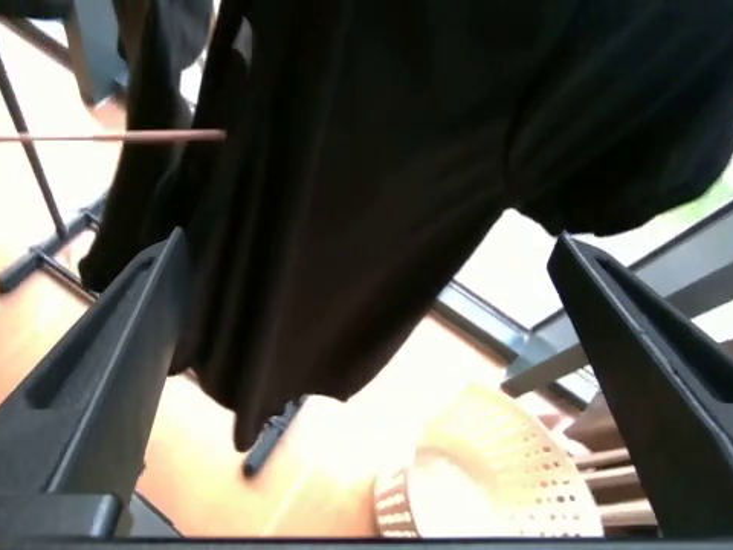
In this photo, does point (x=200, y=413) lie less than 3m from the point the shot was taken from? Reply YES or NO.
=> YES
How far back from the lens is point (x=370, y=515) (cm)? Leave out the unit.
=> 116.5
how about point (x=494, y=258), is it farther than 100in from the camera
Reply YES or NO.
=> NO
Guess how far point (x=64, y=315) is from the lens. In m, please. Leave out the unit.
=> 1.105
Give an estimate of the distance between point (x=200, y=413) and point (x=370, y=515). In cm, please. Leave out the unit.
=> 46.8
